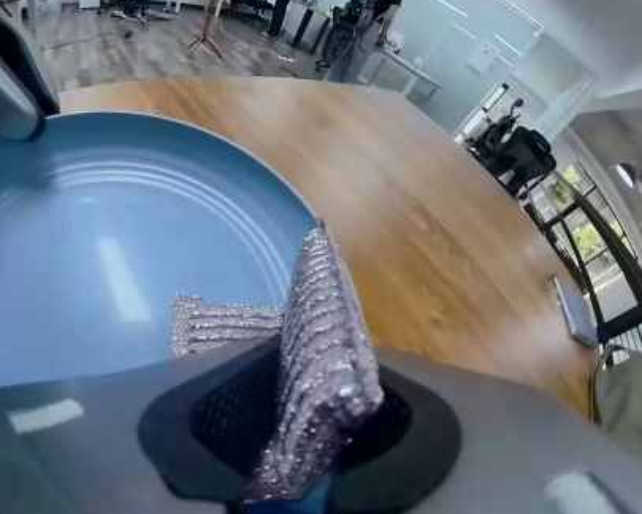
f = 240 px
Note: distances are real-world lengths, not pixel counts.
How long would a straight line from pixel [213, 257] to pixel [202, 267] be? About 0.8 centimeters
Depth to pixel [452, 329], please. About 20.0 centimeters
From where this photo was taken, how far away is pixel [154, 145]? About 12.3 centimeters
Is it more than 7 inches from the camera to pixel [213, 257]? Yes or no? No
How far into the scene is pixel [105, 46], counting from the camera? About 121.6 centimeters
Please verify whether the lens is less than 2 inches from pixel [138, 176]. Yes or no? No
